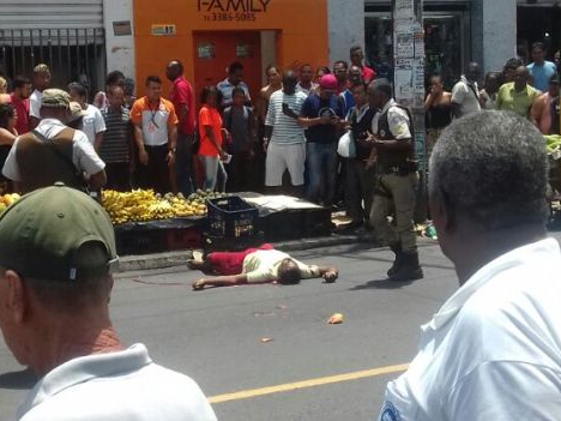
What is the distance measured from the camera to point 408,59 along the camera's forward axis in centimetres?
1371

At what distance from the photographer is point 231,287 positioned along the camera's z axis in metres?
11.1

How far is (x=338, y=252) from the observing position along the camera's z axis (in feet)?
43.6

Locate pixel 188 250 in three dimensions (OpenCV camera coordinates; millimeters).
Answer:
(-993, 429, 12951)

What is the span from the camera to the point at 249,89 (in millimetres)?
19328

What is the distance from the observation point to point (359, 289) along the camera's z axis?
420 inches

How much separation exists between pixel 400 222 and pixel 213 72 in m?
8.63

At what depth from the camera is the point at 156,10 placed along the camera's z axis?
714 inches

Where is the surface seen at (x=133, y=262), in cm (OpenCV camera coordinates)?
(-152, 53, 1237)

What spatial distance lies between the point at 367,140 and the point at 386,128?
490mm

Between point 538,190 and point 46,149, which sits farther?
point 46,149

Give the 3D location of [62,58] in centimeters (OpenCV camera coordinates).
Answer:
(-324, -227, 1775)

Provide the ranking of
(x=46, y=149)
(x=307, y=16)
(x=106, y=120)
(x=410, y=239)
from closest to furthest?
(x=46, y=149) → (x=410, y=239) → (x=106, y=120) → (x=307, y=16)

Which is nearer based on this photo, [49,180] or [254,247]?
[49,180]

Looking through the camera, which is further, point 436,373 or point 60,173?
point 60,173

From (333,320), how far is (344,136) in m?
5.46

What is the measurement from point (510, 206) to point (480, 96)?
50.4 feet

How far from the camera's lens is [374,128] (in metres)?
11.4

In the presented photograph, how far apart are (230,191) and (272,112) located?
5.29 ft

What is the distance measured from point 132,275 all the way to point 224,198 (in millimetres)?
1350

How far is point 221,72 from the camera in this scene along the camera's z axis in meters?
19.0

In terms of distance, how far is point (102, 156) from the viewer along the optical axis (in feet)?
49.0

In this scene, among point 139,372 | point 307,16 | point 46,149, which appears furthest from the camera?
point 307,16
